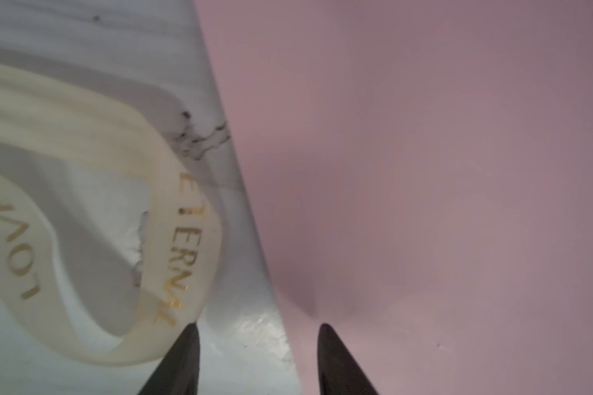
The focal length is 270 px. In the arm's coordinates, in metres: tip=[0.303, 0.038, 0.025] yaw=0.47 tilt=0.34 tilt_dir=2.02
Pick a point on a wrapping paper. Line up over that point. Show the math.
Wrapping paper: at (431, 91)
Where the gripper would land: (259, 322)
Offset right in the picture: about 0.059 m
Offset up in the picture: about 0.082 m
Picture right, in the arm's axes = (cos(yaw), sin(yaw)) = (cos(0.47), sin(0.47)) = (0.892, 0.453)
Picture up, in the arm's axes = (-sin(yaw), cos(yaw)) = (-0.453, 0.892)
Move = offset right * picture right + offset up * picture up = 0.059 * (0.892, 0.453) + 0.082 * (-0.453, 0.892) = (0.015, 0.100) m
Target = tip + move = (0.303, 0.038) + (0.015, 0.100) = (0.318, 0.138) m
Distance to move = sqrt(0.015^2 + 0.100^2) = 0.101 m
Already lined up (within 0.02 m)? 0.101 >= 0.02, so no
